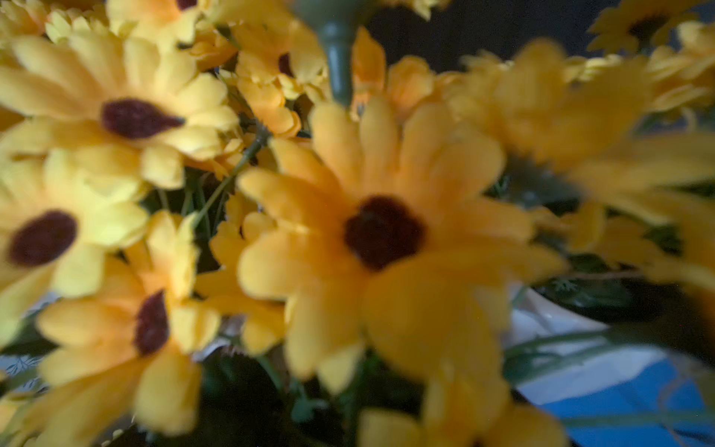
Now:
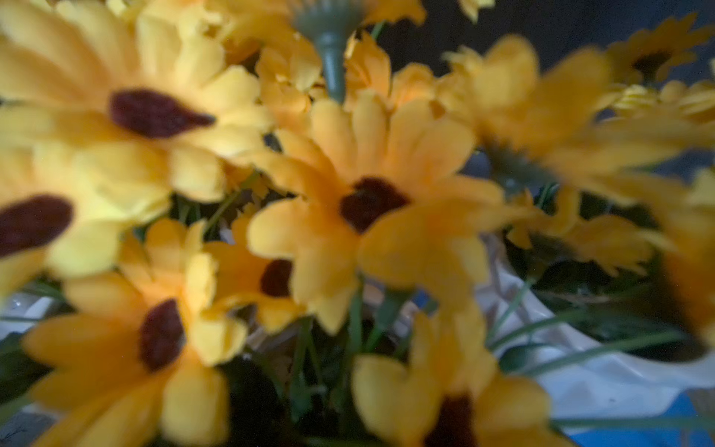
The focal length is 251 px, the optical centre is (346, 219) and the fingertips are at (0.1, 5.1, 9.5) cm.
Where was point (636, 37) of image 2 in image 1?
[628, 1]
